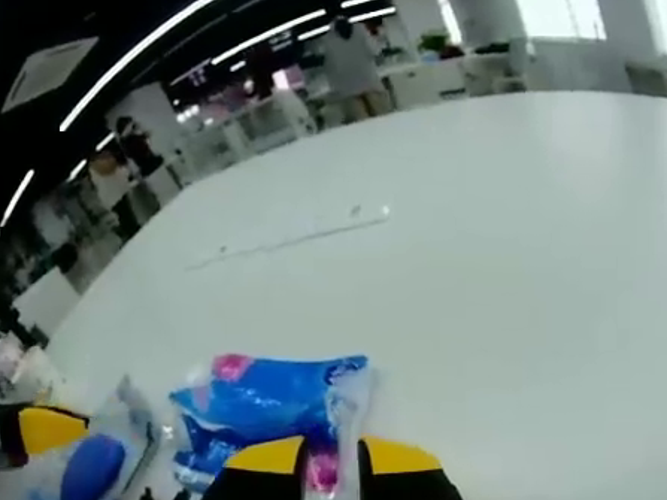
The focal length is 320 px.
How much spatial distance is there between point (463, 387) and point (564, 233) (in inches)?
7.04

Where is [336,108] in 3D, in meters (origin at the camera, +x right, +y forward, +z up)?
(0.034, 2.652, 1.281)

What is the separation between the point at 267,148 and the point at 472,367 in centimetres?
258.8

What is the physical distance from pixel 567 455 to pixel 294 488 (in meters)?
0.14

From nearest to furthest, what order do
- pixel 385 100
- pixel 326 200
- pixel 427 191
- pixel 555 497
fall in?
pixel 555 497 < pixel 427 191 < pixel 326 200 < pixel 385 100

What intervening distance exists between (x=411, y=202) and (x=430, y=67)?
2.86 meters

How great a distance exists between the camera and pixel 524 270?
0.22 meters

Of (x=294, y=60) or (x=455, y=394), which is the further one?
(x=294, y=60)

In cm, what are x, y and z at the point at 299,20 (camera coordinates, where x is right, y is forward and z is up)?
(-41.7, 339.3, 309.5)

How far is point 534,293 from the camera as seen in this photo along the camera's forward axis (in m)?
0.20

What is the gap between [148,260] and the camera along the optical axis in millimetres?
562

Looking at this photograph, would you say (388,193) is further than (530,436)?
Yes

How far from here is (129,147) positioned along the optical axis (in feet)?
8.95

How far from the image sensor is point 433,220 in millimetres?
318

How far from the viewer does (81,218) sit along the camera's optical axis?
3446 mm

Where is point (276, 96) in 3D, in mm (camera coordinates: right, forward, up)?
(-432, 2270, 1227)

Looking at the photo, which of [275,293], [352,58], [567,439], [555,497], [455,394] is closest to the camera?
[555,497]

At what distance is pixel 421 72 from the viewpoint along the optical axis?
255.1 centimetres

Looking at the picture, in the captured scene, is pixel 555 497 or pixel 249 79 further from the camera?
pixel 249 79

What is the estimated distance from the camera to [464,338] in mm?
191

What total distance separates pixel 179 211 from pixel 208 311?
0.57 m

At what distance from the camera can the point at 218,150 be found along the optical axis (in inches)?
99.04

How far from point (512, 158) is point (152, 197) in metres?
3.46
